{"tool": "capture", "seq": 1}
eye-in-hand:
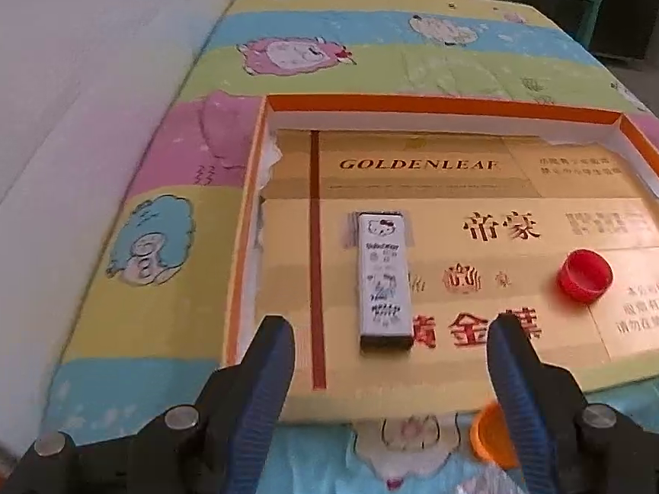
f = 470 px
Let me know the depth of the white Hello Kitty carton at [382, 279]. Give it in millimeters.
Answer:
Approximately 229 mm.
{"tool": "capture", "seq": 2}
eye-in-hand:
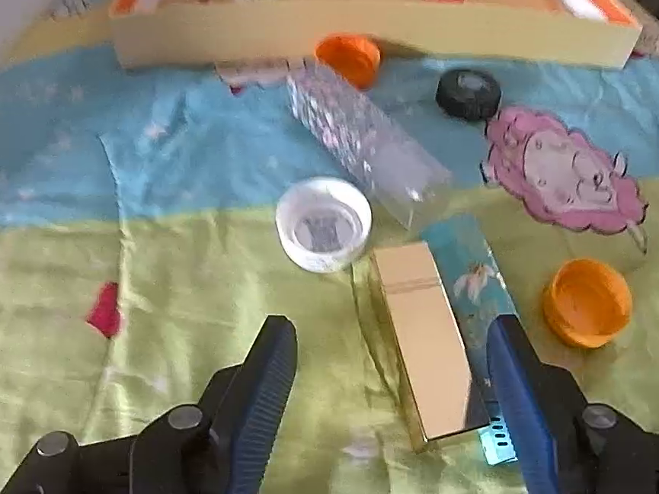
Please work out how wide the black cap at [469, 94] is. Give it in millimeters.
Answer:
Approximately 30 mm.
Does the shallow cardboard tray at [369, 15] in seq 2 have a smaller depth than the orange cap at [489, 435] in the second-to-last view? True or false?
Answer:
False.
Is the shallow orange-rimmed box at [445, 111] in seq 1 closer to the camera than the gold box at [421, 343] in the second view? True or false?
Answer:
False.
